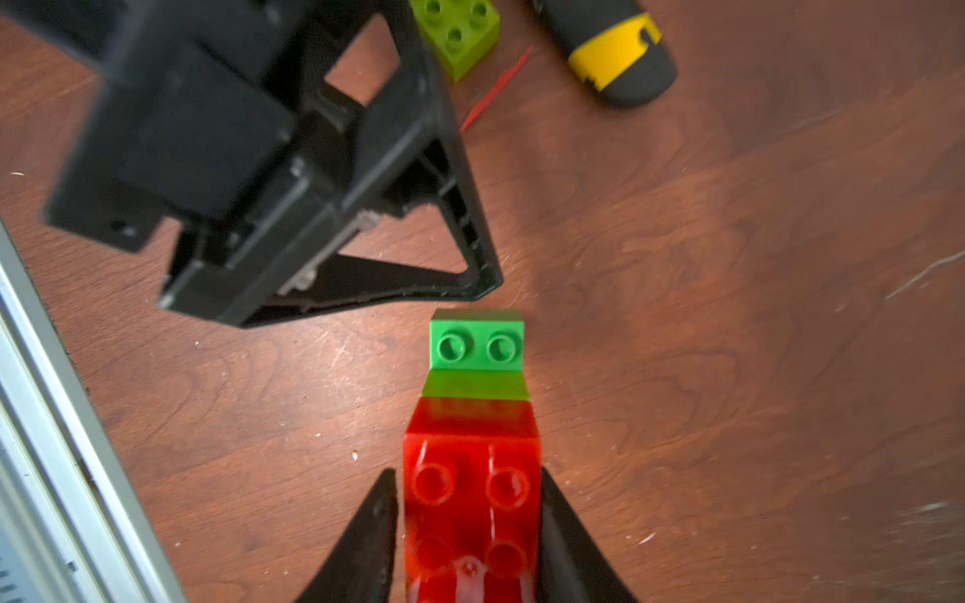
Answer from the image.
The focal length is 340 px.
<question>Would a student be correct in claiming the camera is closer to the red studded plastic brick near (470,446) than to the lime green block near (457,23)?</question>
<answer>yes</answer>
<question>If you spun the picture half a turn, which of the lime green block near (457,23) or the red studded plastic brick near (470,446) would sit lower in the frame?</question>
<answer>the lime green block</answer>
